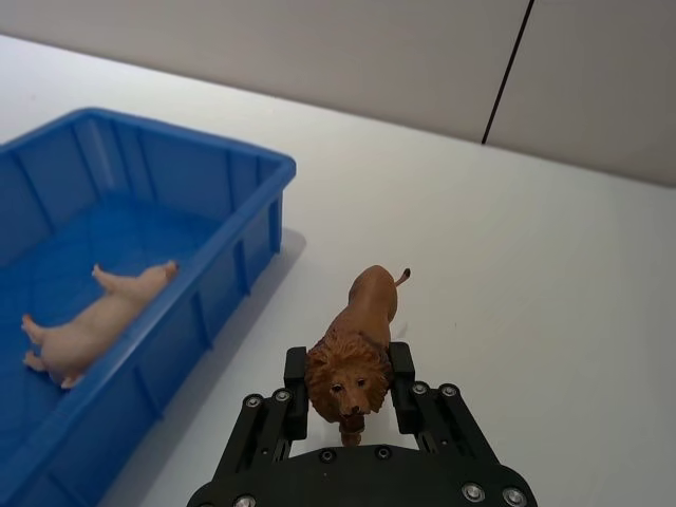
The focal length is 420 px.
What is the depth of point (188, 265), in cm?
20.1
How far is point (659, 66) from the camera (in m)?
0.381
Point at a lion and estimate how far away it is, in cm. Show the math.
Pixel: (361, 331)
Edges: (313, 346), (388, 359)
Size in the image = √((388 − 313)² + (359 − 346)²) = 76 px
Actual size ≈ 2.9 cm
Distance = focal length × actual size ÷ size in the image = 420 × 2.9 ÷ 76 = 16.0 cm
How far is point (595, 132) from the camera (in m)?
0.434
